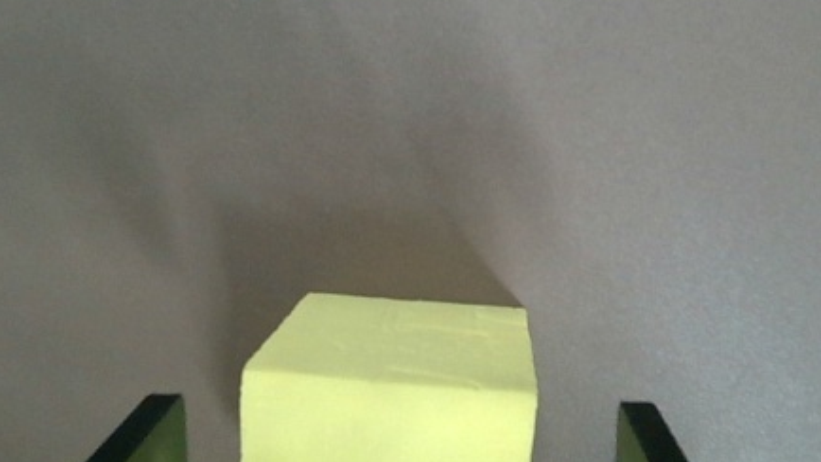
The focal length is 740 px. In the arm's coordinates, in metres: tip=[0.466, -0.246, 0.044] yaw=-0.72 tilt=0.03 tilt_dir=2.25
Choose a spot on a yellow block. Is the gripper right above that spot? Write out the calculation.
Yellow block: pixel (388, 455)
Going straight down, the gripper lands at: (402, 438)
Gap right in the image ~ -0.002 m
Gap up in the image ~ -0.001 m
Image right, in the arm's axes = (cos(yaw), sin(yaw)) = (cos(-0.72), sin(-0.72)) = (0.752, -0.659)
Image up, in the arm's axes = (-sin(yaw), cos(yaw)) = (0.659, 0.752)
Move = gap right * image right + gap up * image up = -0.002 * (0.752, -0.659) + (-0.001) * (0.659, 0.752) = (-0.002, 0.001) m
New position = tip + move = (0.466, -0.246) + (-0.002, 0.001) = (0.464, -0.245) m
Length of the move = sqrt((-0.002)**2 + 0.001**2) = 0.002 m
Lined up (within 0.02 m)? 0.002 < 0.02, so yes
